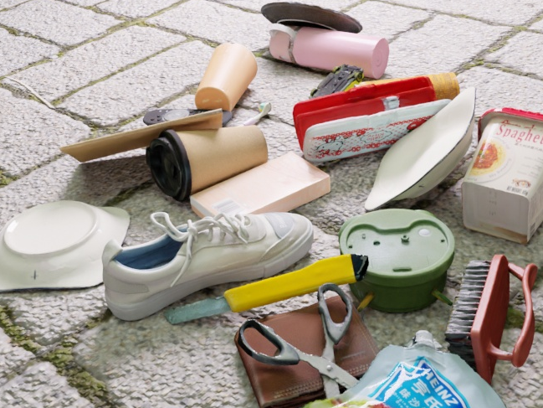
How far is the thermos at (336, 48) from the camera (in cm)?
125.9
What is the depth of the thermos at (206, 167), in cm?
98.9
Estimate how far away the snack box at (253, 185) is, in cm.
95.6
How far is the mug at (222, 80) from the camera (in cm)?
119.1
